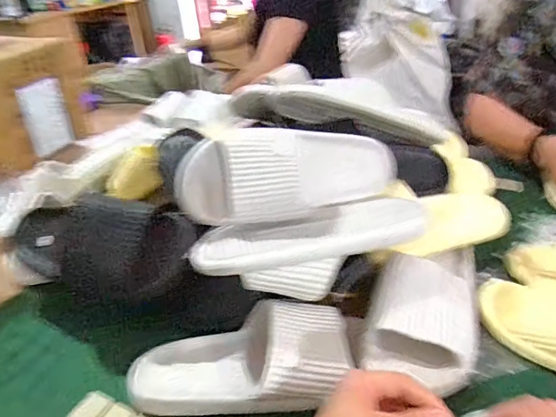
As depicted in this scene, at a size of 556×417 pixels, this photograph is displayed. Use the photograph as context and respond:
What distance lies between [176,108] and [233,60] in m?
0.71

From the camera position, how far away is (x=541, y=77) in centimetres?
83.8

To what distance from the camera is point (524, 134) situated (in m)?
0.79

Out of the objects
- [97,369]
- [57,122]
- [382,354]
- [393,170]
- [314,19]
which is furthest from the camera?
[314,19]

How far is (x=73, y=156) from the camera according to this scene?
0.89m

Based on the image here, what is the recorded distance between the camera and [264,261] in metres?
0.46

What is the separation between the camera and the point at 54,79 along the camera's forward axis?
3.225 ft

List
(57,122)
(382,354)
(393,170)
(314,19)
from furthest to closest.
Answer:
(314,19)
(57,122)
(393,170)
(382,354)

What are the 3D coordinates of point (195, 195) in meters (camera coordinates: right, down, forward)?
(-0.092, -0.015, 0.486)

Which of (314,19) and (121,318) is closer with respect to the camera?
(121,318)

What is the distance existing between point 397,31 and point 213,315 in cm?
202.2

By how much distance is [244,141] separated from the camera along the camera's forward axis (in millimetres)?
480

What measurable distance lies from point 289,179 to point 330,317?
16.1 centimetres

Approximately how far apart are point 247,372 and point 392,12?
2095mm

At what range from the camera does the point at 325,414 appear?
365 mm

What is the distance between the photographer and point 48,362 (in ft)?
1.67

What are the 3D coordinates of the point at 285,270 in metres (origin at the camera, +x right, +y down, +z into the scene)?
(0.008, 0.066, 0.460)

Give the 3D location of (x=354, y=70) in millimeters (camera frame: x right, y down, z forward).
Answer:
(420, -762, 2413)

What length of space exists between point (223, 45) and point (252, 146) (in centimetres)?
124.1

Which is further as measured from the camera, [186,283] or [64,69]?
[64,69]

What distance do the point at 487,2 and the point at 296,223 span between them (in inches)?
97.45

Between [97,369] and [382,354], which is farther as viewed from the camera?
[97,369]

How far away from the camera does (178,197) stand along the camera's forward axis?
0.48m
